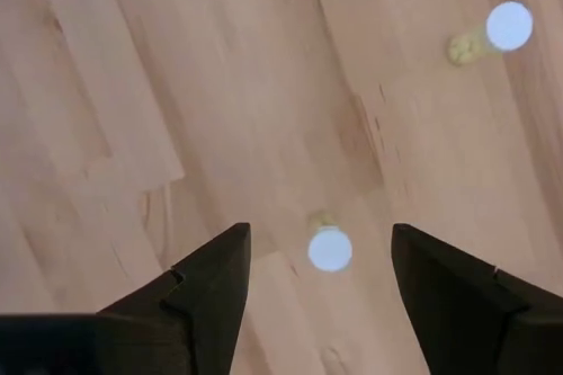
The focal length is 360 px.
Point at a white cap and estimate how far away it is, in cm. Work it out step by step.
Pixel: (510, 20)
Edge pixels: (492, 43), (526, 9)
Apparent size = sqrt((526 - 492)^2 + (43 - 9)^2) = 48 px
Physical size ≈ 2.6 cm
Distance = focal length * physical size / apparent size = 360 * 2.6 / 48 = 19.5 cm
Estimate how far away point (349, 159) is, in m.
0.275
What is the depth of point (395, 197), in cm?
27.8
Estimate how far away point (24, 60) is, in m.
0.272
